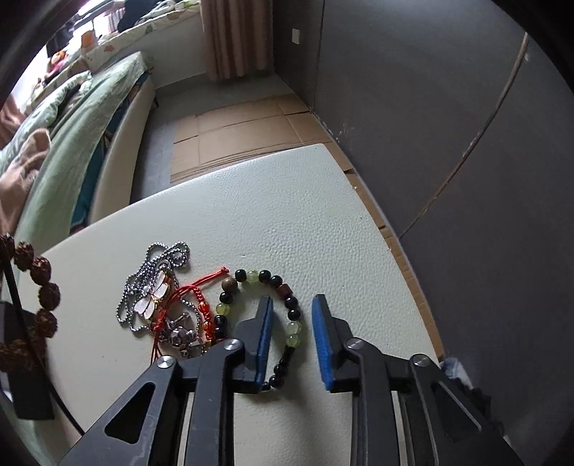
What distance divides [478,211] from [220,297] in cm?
47.7

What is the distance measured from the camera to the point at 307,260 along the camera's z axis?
138 mm

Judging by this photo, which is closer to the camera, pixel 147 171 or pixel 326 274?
pixel 326 274

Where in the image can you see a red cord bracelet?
(185,289)

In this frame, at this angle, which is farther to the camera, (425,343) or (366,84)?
(366,84)

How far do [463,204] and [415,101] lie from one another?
0.260 meters

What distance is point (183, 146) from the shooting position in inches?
32.69

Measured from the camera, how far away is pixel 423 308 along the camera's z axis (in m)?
0.542

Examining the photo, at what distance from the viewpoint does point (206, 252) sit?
14.1 centimetres

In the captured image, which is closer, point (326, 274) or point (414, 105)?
point (326, 274)

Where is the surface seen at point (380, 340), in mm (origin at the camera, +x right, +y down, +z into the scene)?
(54, 55, 115)

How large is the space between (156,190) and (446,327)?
1080mm

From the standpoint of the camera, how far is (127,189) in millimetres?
567

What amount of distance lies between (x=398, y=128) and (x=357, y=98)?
0.696ft

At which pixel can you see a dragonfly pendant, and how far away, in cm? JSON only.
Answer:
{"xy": [153, 296], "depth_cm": 11.7}

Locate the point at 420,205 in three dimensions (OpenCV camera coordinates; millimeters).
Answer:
(339, -107, 497)

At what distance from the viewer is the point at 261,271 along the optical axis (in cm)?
13.0

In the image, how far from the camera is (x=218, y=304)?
12.4 cm

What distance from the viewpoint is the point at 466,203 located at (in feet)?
1.145
